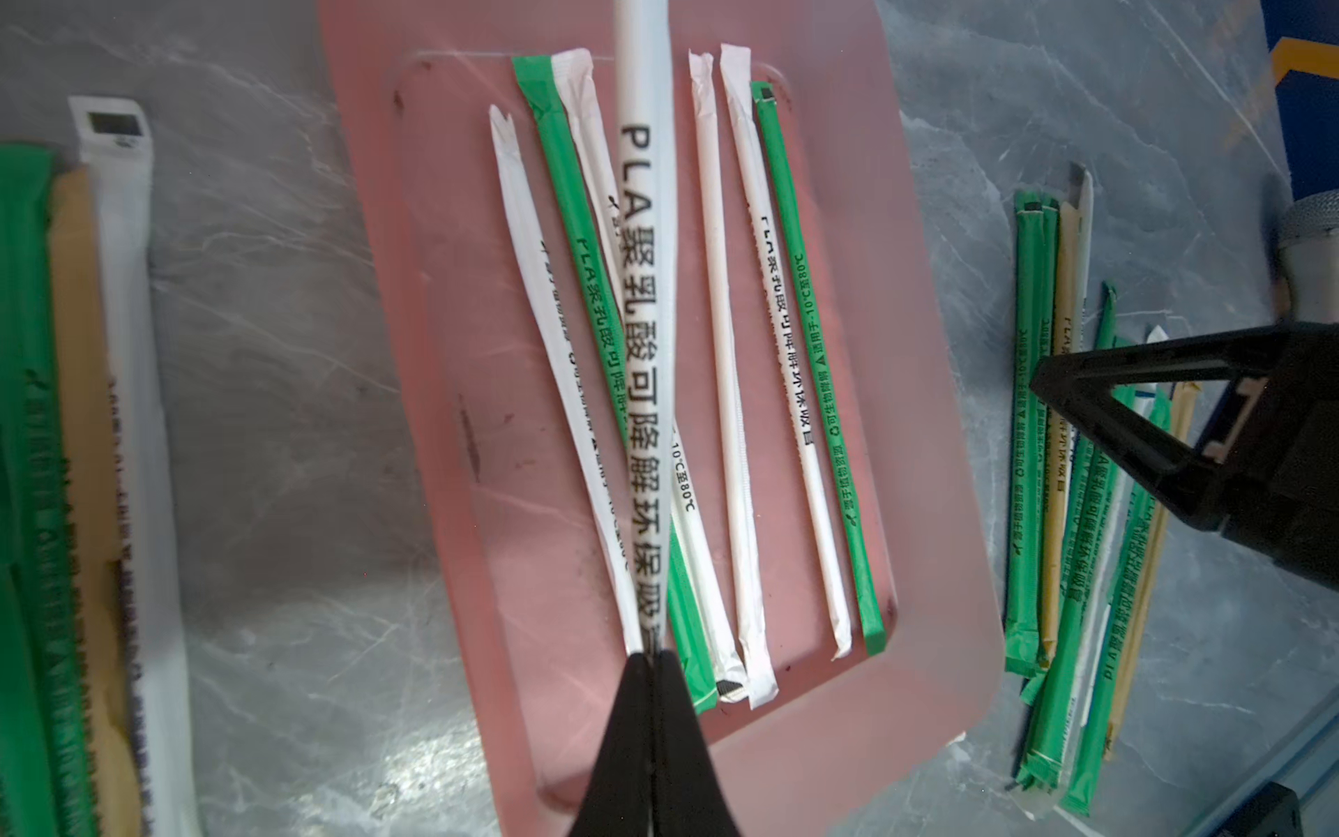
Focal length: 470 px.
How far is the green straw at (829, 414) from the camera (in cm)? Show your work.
Actual size ≈ 23.8 cm
Endpoints: (761, 82), (878, 653)
Apparent size = √((878 − 761)² + (653 − 82)²) = 583 px
Depth = focal length × actual size ÷ apparent size = 470 × 23.8 ÷ 583 = 19.2 cm
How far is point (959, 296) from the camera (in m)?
0.243
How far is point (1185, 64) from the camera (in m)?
0.340
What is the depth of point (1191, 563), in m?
0.305
